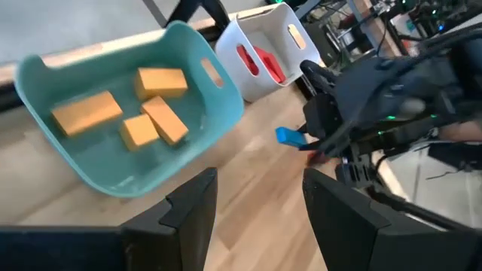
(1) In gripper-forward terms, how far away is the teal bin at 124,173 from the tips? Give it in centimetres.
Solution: Estimated 15.0 centimetres.
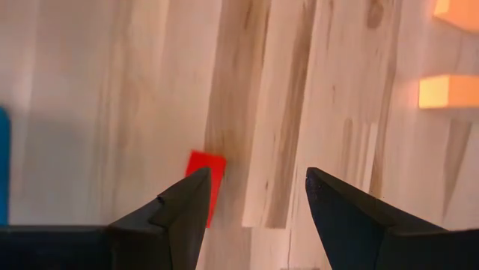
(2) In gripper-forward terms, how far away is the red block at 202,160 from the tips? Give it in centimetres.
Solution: Estimated 8.4 centimetres.
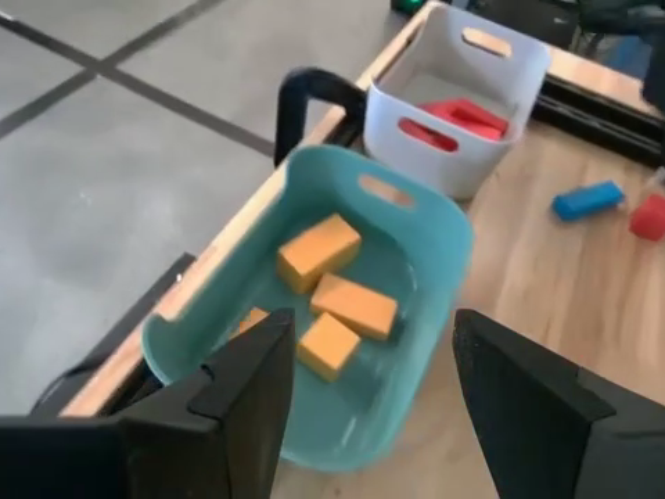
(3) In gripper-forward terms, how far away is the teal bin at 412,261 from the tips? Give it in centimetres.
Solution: Estimated 24.6 centimetres.
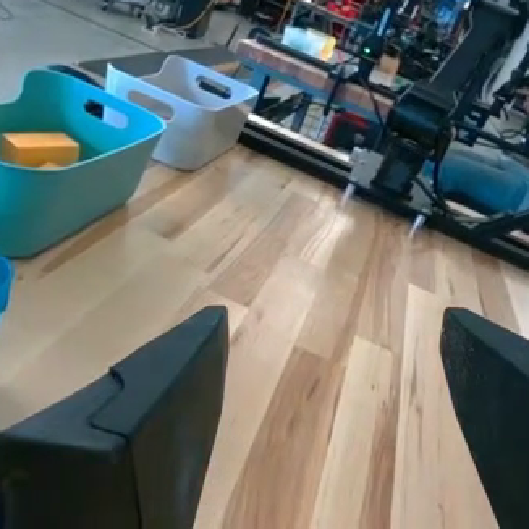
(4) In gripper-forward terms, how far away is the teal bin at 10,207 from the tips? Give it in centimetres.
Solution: Estimated 22.2 centimetres.
